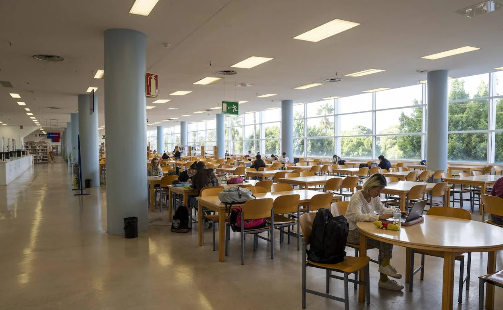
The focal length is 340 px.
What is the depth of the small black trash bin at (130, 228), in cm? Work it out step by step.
Opposite edges: (130, 216), (130, 238)
Actual span ≈ 35.5 cm
Apparent span = 238 - 216 = 22 px
Depth = focal length · actual span / apparent span = 340 · 35.5 / 22 = 548.6 cm
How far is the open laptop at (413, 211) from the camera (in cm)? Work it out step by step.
Opposite edges: (391, 222), (428, 199)
Actual span ≈ 40.7 cm
Apparent span = √((428 - 391)² + (222 - 199)²) = 44 px
Depth = focal length · actual span / apparent span = 340 · 40.7 / 44 = 314.5 cm
